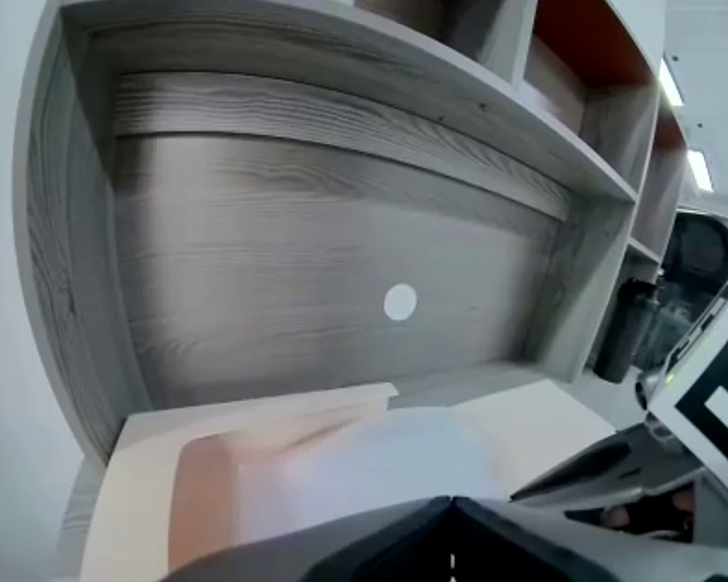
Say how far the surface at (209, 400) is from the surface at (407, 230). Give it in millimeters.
Around 302 mm.
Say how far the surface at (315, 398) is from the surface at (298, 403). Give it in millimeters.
Around 16 mm.
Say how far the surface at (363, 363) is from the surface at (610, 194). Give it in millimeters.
Around 450 mm.
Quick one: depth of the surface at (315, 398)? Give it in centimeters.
The depth is 24.3 cm.
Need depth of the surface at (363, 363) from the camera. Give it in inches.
About 14.5 in.
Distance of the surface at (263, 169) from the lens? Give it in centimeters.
27.4 cm from the camera.
